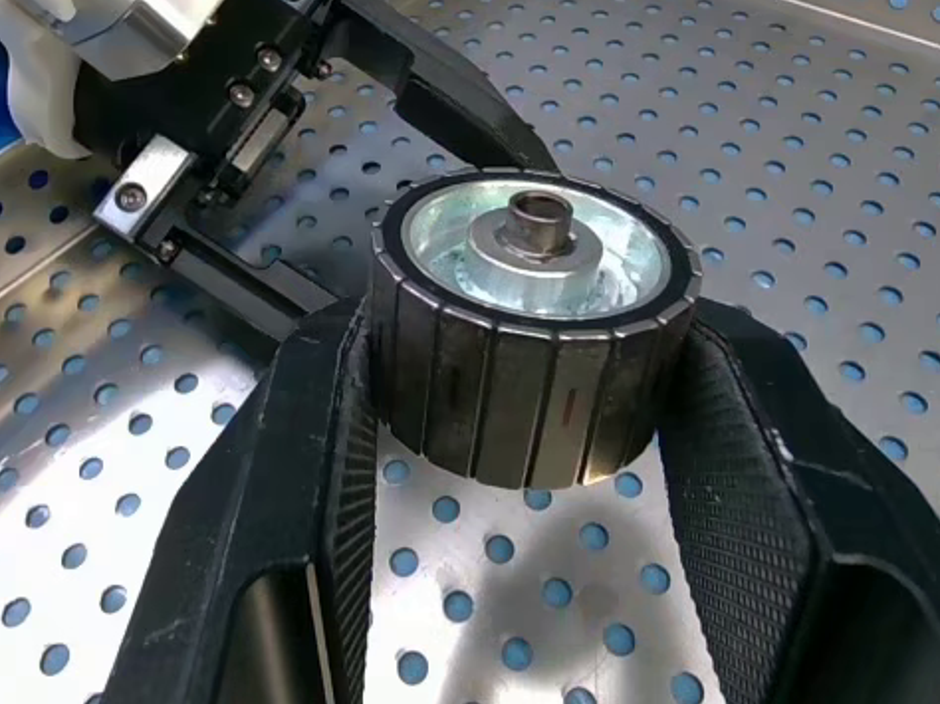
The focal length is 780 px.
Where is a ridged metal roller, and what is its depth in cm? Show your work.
Location: (532, 292)
Edges: (371, 329), (687, 329)
Apparent size = 687 - 371 = 316 px
Physical size ~ 3.3 cm
Depth = focal length * physical size / apparent size = 780 * 3.3 / 316 = 8.1 cm
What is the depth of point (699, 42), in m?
0.294
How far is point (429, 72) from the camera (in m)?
0.192
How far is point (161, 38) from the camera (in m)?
0.119
